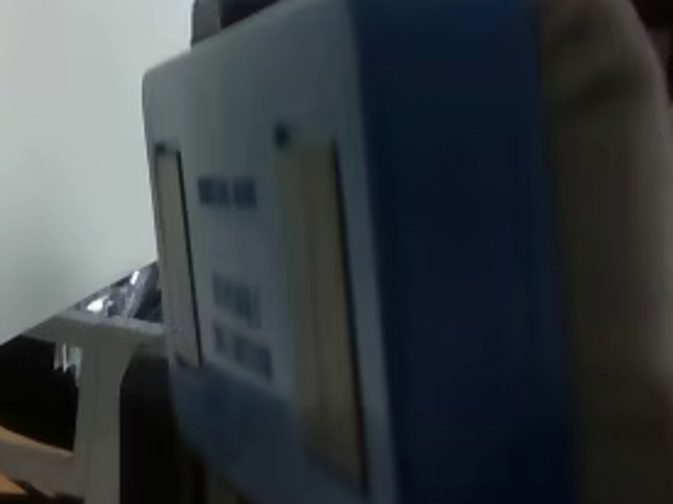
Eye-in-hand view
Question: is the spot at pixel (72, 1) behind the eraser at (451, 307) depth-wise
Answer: yes

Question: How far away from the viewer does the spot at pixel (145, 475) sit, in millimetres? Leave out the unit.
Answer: 580

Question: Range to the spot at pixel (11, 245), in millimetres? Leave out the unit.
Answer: 519

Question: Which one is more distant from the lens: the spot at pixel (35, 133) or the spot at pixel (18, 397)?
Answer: spot at pixel (18, 397)

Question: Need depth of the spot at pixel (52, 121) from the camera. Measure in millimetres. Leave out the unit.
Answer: 530

